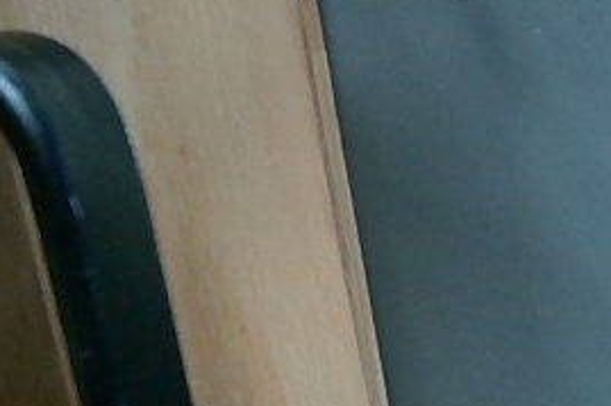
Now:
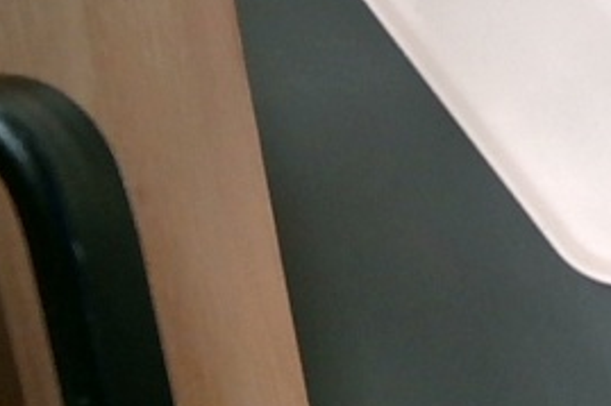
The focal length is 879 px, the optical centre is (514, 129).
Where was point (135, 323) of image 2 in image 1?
on the gripper
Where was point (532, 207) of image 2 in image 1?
out of view
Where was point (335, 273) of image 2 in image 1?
out of view
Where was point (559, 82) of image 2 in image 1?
out of view
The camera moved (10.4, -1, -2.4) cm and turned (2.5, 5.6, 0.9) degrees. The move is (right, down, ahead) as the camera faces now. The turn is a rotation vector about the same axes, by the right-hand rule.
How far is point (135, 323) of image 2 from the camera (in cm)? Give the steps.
In image 1: it moves with the camera, so can't triangulate
Depth ≈ 10.8 cm
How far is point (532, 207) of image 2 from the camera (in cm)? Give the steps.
In image 1: out of view, so can't triangulate
Depth ≈ 36.6 cm
